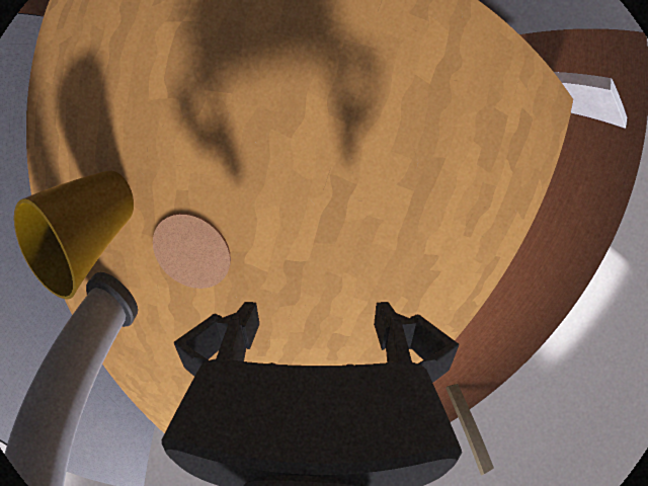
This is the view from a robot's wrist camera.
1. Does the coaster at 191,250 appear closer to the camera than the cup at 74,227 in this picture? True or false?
false
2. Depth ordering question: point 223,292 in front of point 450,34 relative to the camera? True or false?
false
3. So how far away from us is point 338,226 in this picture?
approx. 22.8 cm
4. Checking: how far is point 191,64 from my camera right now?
approx. 13.7 cm
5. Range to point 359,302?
approx. 28.3 cm
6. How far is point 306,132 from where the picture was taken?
approx. 18.1 cm
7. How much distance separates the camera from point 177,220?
approx. 20.1 cm
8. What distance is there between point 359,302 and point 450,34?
approx. 31.1 cm
